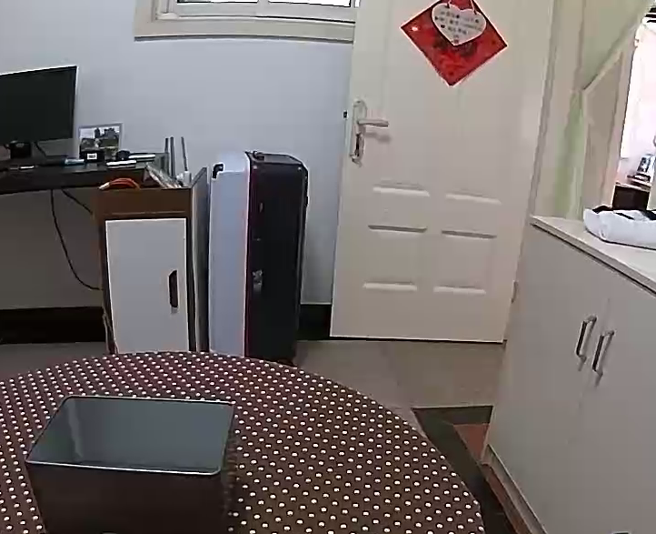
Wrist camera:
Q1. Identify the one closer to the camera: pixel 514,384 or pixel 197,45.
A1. pixel 514,384

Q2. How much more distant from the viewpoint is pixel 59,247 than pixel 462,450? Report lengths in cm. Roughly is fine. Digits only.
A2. 60

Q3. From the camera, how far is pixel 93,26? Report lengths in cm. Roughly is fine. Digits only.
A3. 203

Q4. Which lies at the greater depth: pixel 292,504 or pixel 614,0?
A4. pixel 614,0

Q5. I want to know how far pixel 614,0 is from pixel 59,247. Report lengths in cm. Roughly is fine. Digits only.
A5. 256

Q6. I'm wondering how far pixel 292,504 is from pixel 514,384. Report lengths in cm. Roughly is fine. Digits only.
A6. 114

